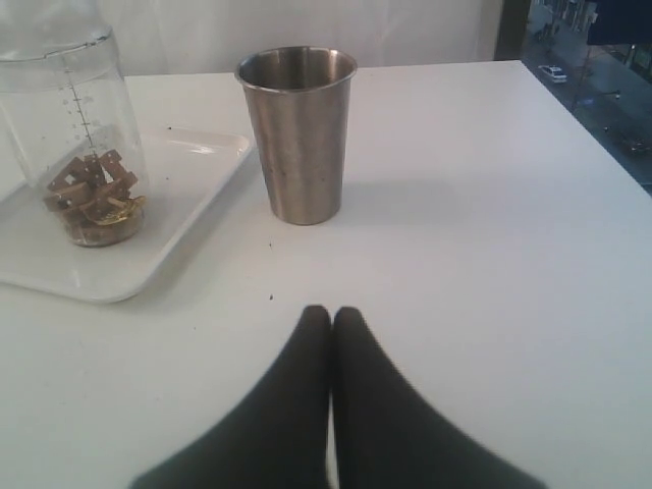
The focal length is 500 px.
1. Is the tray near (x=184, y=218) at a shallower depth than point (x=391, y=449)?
No
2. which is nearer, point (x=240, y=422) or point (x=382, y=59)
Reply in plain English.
For point (x=240, y=422) versus point (x=382, y=59), closer to the camera is point (x=240, y=422).
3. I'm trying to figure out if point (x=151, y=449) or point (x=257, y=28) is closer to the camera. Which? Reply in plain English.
Looking at point (x=151, y=449) and point (x=257, y=28), what sits nearer the lens is point (x=151, y=449).
